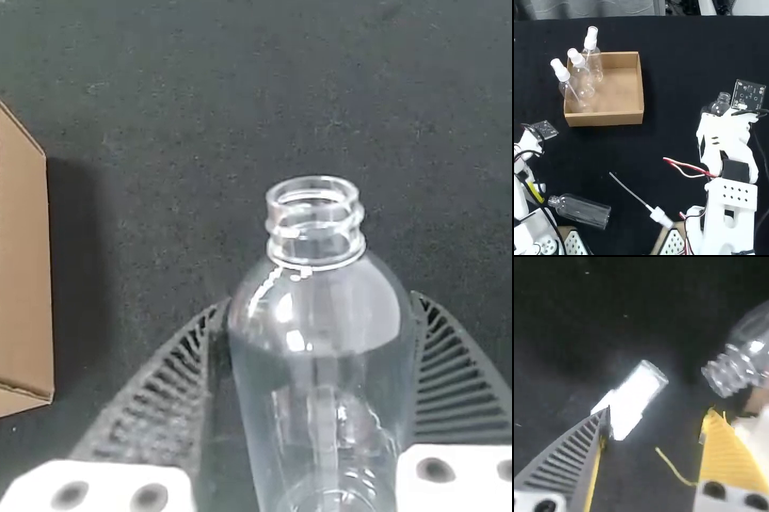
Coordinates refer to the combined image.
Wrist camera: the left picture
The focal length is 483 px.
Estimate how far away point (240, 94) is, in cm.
31.0
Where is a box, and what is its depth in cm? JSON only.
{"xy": [12, 266], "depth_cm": 22.0}
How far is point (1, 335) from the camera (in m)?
0.198
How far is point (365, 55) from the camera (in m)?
0.314
